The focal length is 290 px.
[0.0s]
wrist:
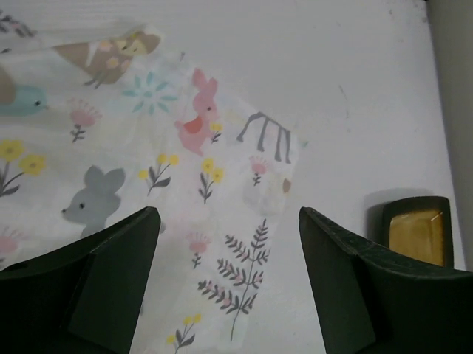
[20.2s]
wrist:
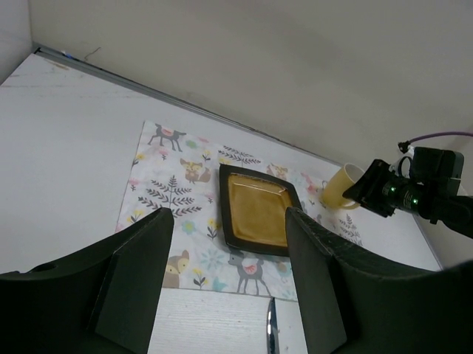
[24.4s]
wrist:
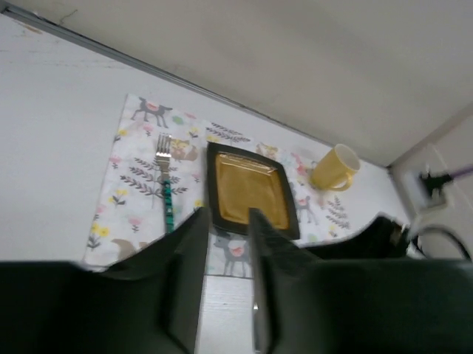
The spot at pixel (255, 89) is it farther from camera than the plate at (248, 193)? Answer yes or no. Yes.
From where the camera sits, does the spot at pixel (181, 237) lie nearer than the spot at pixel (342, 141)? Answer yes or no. Yes.
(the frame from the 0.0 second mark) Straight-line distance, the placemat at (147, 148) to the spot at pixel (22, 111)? 8 centimetres.
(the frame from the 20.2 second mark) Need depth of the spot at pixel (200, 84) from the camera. 72 centimetres.
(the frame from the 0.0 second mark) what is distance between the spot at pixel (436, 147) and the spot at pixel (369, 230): 25 centimetres.
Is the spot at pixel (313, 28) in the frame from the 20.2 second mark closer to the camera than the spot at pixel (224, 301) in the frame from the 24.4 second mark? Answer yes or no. No.
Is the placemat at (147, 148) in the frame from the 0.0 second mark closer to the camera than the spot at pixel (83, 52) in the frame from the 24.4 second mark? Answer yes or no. Yes.
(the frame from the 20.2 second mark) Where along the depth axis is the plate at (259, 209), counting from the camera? 60 centimetres.
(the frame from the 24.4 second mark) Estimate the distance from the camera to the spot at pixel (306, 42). 66 centimetres.
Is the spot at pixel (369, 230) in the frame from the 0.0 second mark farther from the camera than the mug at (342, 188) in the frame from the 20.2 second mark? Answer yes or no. No.
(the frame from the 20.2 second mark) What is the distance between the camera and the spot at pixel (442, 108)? 81 centimetres.
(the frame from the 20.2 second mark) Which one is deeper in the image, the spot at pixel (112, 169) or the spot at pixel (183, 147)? The spot at pixel (183, 147).
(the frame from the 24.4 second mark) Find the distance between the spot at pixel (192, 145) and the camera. 59 centimetres.
